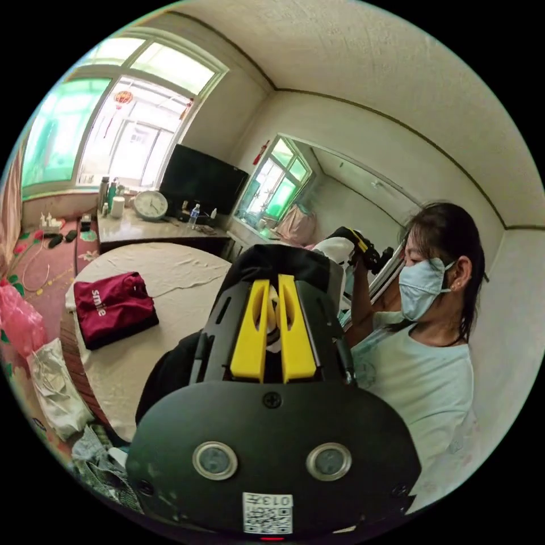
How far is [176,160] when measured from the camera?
1.195 metres

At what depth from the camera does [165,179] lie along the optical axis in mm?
1249

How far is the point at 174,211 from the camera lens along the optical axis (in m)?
1.475

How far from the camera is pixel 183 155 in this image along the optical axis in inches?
47.43

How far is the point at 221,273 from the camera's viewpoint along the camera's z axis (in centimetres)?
119.7

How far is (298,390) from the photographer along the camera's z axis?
0.049m

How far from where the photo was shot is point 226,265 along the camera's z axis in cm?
131.8
